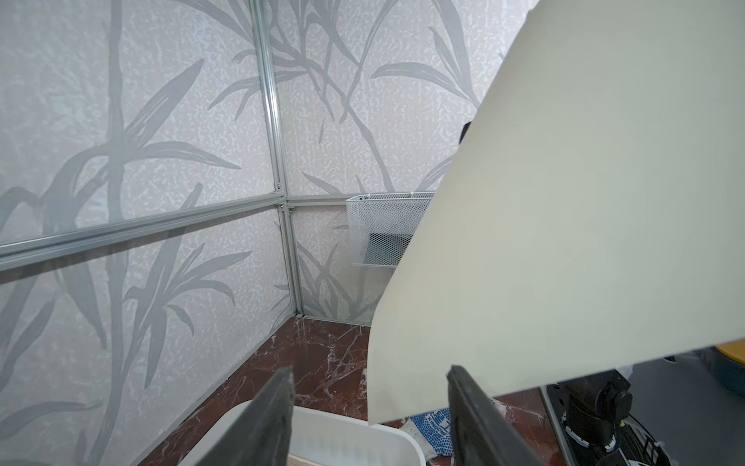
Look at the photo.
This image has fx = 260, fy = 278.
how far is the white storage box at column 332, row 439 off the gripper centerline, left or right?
left by 6.5 centimetres

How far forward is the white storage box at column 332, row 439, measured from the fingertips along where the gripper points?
18.3 centimetres

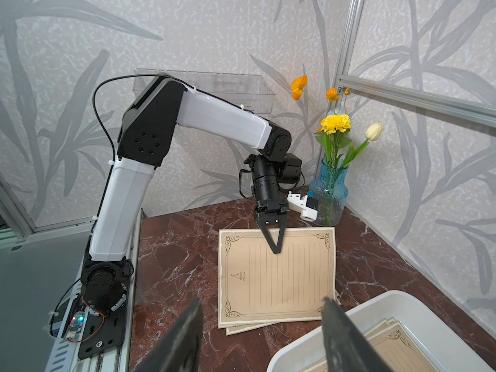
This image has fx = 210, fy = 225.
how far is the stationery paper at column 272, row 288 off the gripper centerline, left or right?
right by 2.3 centimetres

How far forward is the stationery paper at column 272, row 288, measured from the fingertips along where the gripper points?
25.0 centimetres

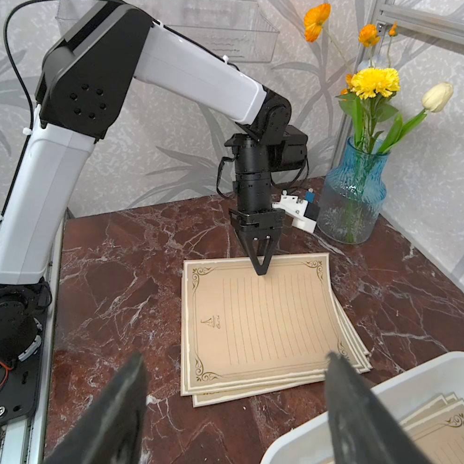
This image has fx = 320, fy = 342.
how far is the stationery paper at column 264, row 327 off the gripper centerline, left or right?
right by 4.6 centimetres

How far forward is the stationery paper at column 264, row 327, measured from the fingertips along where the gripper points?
29.5 centimetres

